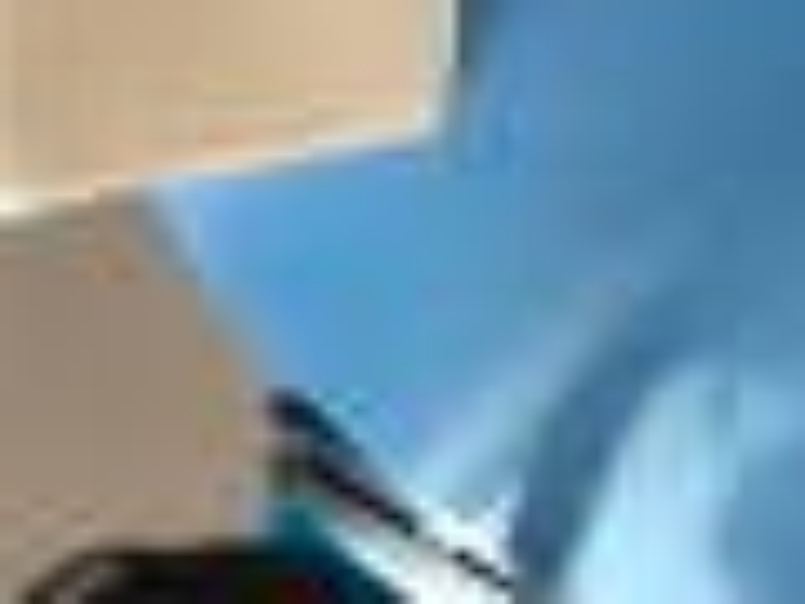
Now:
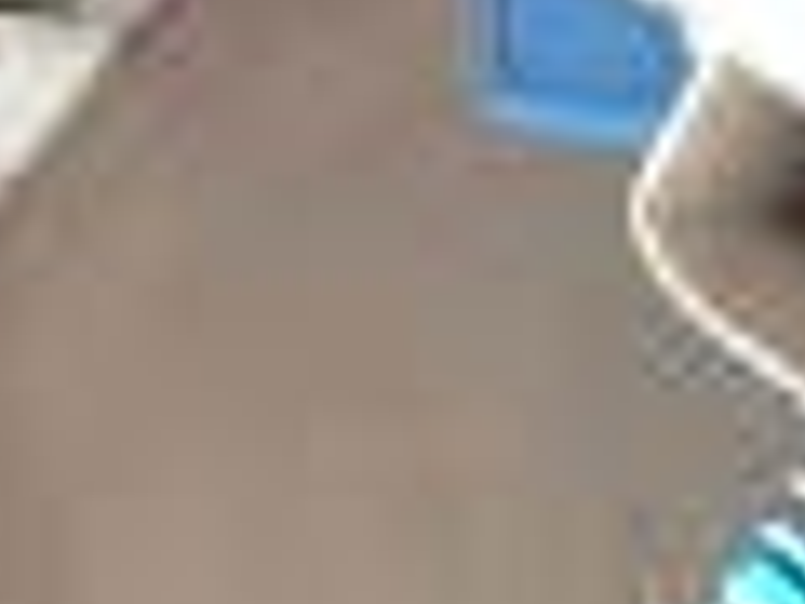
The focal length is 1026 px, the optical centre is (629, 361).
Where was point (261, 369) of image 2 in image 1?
[113, 432]
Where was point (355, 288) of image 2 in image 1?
[166, 330]
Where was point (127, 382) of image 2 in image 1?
[13, 479]
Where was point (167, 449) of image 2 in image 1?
[63, 534]
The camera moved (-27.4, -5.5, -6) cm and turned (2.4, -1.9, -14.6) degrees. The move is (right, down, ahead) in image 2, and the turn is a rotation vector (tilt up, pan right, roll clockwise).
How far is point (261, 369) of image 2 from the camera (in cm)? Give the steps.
Match in image 1: (113, 432)
Lens distortion: too large to triangulate
Depth: about 231.0 cm
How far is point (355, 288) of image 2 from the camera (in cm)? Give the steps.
Match in image 1: (166, 330)
Lens distortion: too large to triangulate
Depth: about 207.4 cm
